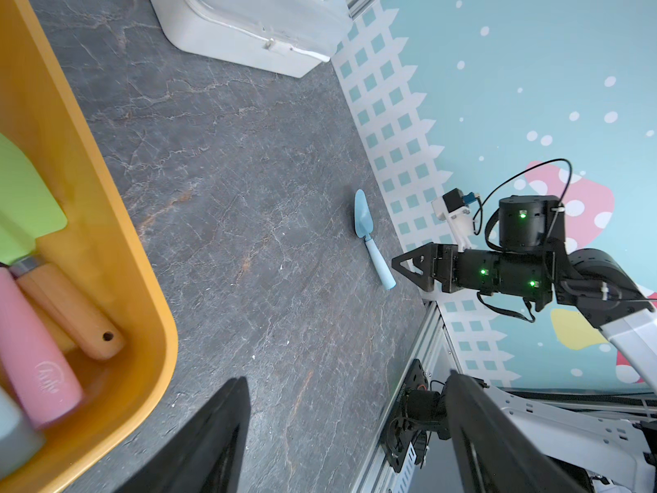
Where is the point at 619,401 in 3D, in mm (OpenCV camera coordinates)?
(664, 330, 596)

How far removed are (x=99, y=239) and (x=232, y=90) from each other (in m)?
0.273

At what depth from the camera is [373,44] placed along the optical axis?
65.3 centimetres

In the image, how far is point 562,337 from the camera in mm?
630

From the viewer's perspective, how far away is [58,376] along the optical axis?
190mm

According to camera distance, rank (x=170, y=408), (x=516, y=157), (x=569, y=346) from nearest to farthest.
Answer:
(x=170, y=408)
(x=516, y=157)
(x=569, y=346)

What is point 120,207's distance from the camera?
20.4 centimetres

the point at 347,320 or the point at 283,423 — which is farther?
the point at 347,320

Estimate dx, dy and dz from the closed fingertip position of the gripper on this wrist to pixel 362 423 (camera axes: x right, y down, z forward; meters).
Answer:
(0.052, 0.219, 0.354)

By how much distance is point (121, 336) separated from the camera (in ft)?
0.757

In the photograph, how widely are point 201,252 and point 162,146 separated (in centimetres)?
11.5

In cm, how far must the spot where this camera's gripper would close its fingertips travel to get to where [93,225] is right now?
22.7

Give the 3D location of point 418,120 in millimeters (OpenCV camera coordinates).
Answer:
(221, -288, 650)

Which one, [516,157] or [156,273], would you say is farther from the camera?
[516,157]

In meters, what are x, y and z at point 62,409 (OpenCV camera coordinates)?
(-0.166, 0.095, 0.186)

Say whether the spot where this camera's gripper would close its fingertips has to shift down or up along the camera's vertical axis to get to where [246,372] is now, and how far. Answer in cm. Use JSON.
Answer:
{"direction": "down", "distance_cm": 8.6}

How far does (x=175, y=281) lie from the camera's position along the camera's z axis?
291mm

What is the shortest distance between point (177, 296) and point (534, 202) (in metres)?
0.410

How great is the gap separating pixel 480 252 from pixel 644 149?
385 millimetres

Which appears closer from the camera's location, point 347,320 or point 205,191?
point 205,191

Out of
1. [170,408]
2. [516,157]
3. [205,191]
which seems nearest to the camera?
[170,408]

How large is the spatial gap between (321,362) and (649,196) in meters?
0.649

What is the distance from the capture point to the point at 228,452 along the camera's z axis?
86 mm

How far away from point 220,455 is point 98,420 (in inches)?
6.60

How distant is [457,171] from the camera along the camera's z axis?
25.13 inches

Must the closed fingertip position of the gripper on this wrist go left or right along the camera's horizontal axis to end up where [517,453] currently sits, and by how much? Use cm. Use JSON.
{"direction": "right", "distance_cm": 3.7}

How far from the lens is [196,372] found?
0.942ft
